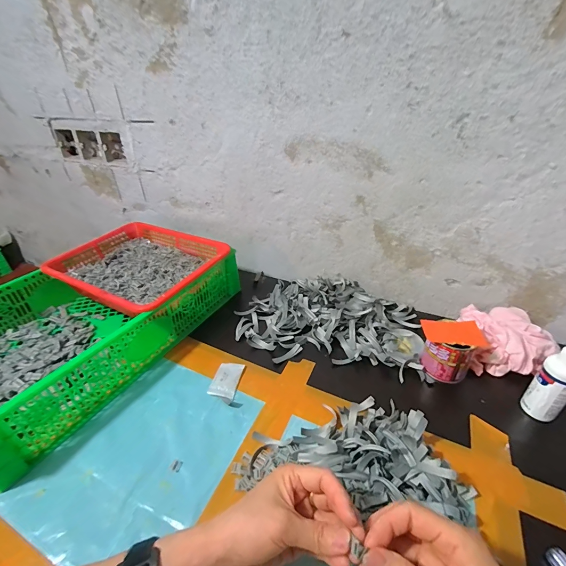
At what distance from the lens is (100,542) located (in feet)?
1.02

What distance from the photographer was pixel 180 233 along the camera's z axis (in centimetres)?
69.0

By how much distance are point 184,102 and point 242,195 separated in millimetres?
205

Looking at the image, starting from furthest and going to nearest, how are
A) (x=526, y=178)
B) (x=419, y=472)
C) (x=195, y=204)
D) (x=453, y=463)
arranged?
(x=195, y=204) → (x=526, y=178) → (x=453, y=463) → (x=419, y=472)

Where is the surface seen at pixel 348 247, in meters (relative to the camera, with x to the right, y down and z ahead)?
(0.130, -0.072, 0.618)

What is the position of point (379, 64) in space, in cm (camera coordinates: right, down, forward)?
(14.0, -31.8, 45.1)

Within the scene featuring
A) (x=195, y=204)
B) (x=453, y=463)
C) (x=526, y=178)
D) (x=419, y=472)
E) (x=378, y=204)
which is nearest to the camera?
(x=419, y=472)

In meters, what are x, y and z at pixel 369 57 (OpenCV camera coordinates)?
(0.126, -0.328, 0.452)

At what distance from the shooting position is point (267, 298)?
0.65 m

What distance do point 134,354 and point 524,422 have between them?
1.887 feet

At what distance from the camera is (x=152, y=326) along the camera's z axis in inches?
19.63

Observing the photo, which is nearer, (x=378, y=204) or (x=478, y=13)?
(x=478, y=13)

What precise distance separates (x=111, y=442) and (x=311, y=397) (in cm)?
26.9

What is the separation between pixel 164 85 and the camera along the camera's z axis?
1.998 feet

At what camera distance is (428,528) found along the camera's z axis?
0.770 ft

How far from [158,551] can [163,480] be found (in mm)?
115

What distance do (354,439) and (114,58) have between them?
814 millimetres

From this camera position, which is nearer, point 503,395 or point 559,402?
point 559,402

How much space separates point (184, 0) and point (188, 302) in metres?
0.51

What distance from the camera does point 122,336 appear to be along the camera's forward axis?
0.45m

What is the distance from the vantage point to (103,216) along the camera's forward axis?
98.7cm

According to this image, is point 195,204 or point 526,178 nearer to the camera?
point 526,178

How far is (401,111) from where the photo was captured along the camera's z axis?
46.9 cm
